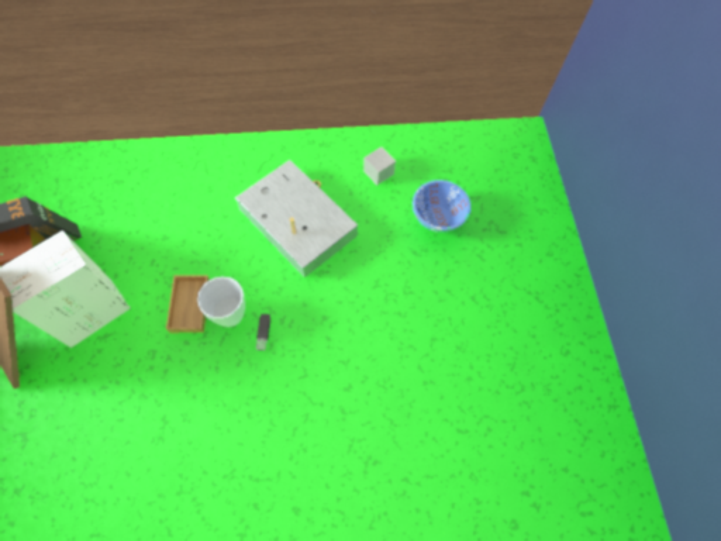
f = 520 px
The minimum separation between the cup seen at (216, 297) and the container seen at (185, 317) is 0.009 m.
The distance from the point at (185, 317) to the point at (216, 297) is 0.051 m.
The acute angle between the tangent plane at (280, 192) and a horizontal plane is 0 degrees.
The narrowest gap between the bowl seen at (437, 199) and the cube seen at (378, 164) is 0.059 m.
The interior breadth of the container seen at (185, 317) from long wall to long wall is 0.042 m.
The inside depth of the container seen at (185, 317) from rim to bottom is 0.014 m.
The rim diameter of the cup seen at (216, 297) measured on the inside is 0.054 m.
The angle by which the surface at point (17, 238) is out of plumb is 90 degrees.
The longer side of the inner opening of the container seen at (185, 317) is 0.073 m.
